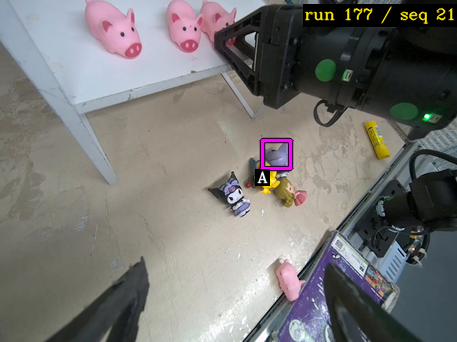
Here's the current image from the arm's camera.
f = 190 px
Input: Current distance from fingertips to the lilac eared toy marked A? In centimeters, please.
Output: 28.2 cm
